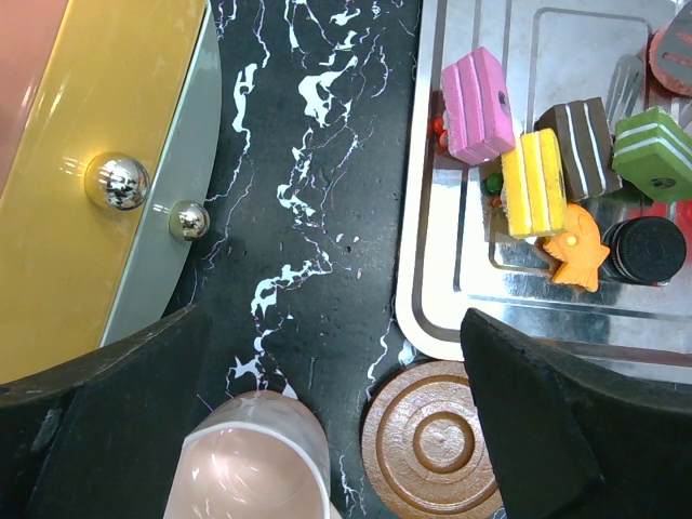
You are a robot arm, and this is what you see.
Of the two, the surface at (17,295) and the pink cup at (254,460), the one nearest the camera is the surface at (17,295).
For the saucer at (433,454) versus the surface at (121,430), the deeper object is the saucer at (433,454).
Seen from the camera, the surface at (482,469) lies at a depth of 0.28 m.
